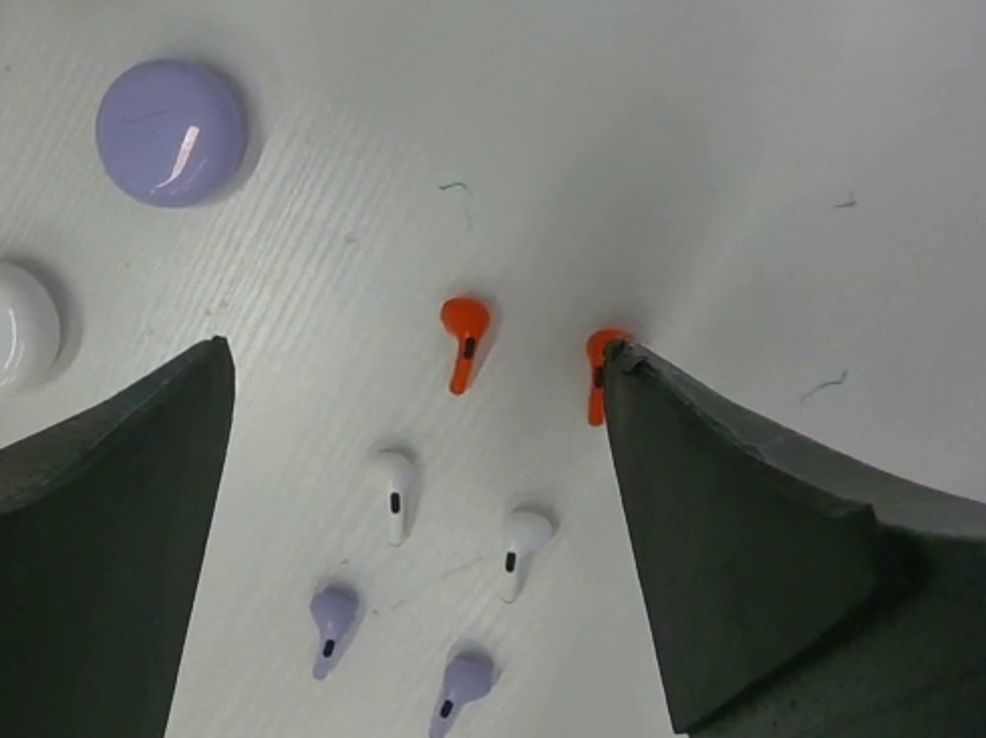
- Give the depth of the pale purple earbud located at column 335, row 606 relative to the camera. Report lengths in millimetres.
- Roughly 272 mm.
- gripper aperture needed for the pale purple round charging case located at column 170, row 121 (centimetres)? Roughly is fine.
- Roughly 5 cm.
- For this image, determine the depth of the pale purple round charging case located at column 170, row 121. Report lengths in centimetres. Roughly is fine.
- Roughly 25 cm.
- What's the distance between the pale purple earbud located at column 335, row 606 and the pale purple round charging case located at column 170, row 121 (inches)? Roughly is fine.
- Roughly 7 in.
